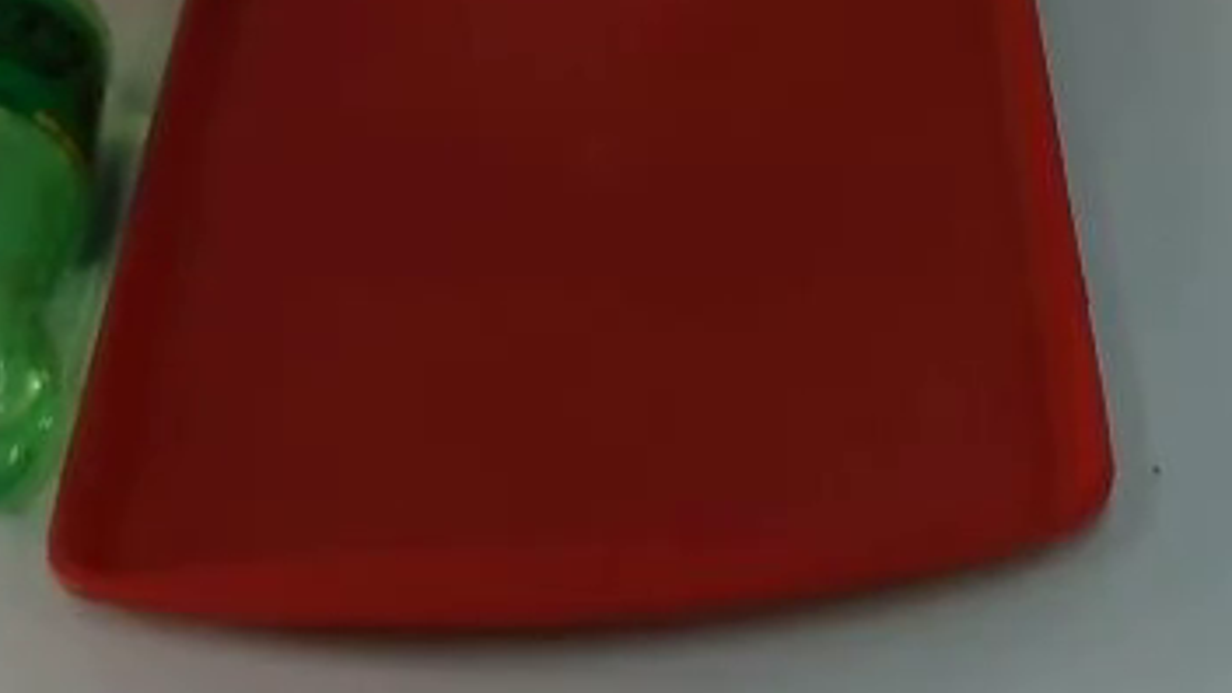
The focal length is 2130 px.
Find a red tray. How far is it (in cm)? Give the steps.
Location: (600, 260)
Endpoints: (129, 236), (1052, 115)
Size in the image = √((1052 - 129)² + (236 - 115)²) = 931 px
Physical size ≈ 25.6 cm
Distance from the camera = focal length · physical size / size in the image = 2130 · 25.6 / 931 = 58.6 cm
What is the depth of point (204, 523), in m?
0.524
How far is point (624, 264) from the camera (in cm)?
58.1
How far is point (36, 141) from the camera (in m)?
0.558
